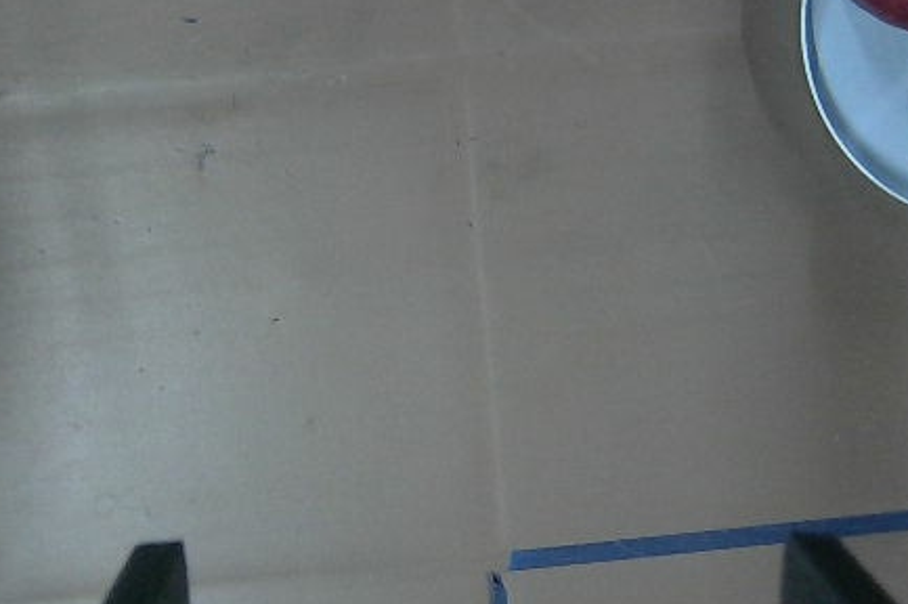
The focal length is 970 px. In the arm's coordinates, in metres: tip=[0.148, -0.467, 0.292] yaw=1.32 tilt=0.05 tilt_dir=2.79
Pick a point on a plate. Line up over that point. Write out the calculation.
Plate: at (865, 124)
Going straight down, the gripper lands at: (433, 305)
Gap right in the image: about 0.197 m
Gap up in the image: about 0.080 m
Image right, in the arm's axes = (cos(yaw), sin(yaw)) = (cos(1.32), sin(1.32)) = (0.248, 0.969)
Image up, in the arm's axes = (-sin(yaw), cos(yaw)) = (-0.969, 0.248)
Move = gap right * image right + gap up * image up = 0.197 * (0.248, 0.969) + 0.080 * (-0.969, 0.248) = (-0.029, 0.211) m
Target = tip + move = (0.148, -0.467) + (-0.029, 0.211) = (0.119, -0.256) m
Distance to move = sqrt((-0.029)^2 + 0.211^2) = 0.213 m
Lined up before moving (within 0.02 m)? 0.213 >= 0.02, so no
